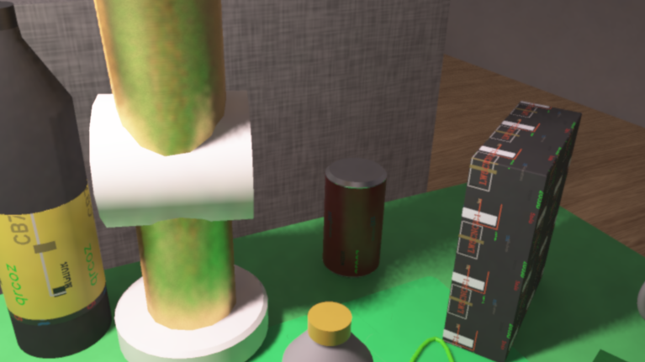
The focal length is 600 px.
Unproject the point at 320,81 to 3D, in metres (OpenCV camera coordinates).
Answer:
(-0.003, -0.154, 0.924)

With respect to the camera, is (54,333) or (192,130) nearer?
(192,130)

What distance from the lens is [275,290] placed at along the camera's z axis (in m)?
0.647

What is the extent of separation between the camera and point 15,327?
0.545 meters

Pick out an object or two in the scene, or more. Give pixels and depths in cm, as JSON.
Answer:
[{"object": "box", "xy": [508, 227], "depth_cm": 49.7}, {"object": "can", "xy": [353, 217], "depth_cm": 62.7}]

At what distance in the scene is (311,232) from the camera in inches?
29.55

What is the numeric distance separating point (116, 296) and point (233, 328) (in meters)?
0.166

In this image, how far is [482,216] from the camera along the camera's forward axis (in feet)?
1.658

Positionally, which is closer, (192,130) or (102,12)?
(102,12)

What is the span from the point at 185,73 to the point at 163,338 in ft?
0.815

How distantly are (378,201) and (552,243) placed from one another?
25.8 cm

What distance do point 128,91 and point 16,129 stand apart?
10.2 cm

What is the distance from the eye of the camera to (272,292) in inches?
25.30

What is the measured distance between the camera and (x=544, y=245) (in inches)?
23.72

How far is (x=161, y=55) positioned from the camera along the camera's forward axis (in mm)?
393

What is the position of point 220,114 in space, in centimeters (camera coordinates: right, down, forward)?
(-7.8, -5.1, 45.7)

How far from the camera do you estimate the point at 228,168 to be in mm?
456

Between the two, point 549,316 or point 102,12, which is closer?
point 102,12
